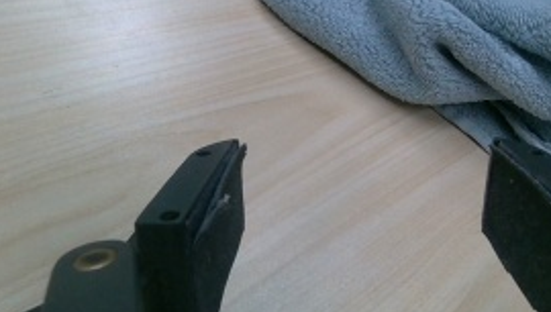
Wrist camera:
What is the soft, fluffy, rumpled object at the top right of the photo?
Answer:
It is a towel or a similar fleecy cloth.
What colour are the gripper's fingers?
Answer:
Black
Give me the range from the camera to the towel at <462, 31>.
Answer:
19.5 cm
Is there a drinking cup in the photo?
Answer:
No, there isn't.
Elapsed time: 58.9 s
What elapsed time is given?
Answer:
The elapsed time given is 58.9 s.
